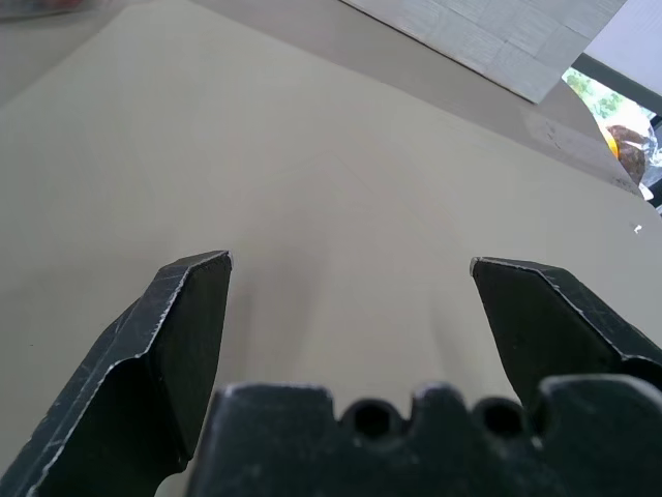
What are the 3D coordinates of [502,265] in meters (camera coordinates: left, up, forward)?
(-0.039, -0.004, 0.089)

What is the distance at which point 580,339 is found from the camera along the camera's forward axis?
0.065m

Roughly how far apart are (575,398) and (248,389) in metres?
0.042

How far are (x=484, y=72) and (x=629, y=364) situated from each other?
341mm

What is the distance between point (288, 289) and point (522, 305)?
6.4 centimetres

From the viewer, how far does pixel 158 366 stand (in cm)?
6.0

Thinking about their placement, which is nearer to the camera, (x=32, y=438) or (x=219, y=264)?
(x=32, y=438)

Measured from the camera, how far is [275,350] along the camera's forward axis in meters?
0.100

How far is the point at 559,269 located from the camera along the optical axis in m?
0.077

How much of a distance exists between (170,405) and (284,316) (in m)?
0.050

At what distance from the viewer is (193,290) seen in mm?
75

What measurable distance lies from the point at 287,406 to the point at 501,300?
0.185 ft

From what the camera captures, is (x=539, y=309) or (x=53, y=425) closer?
(x=53, y=425)

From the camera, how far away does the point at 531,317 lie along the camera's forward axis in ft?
0.255

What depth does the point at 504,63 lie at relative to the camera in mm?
337

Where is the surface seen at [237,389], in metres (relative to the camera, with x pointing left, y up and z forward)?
(0.012, -0.019, 0.054)

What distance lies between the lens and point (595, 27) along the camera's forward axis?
1.030 ft

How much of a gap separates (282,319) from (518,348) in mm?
58

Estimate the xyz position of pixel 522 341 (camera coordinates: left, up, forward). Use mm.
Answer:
(-39, -19, 81)

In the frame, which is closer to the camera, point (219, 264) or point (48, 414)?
point (48, 414)

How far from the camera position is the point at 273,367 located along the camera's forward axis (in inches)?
3.64
